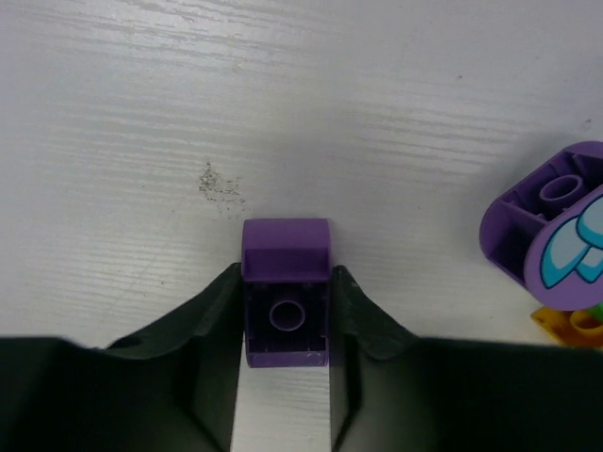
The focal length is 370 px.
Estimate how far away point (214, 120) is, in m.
0.130
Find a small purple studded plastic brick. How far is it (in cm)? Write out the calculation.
Pixel: (287, 263)
Edge pixels: (286, 220), (288, 366)
Size in pixels = √((288 - 286)² + (366 - 220)²) = 146 px
Actual size ≈ 5.6 cm
Distance = focal length × actual size / size in pixels = 370 × 5.6 / 146 = 14.2 cm
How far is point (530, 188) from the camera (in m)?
0.138
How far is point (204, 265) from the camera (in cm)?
14.8
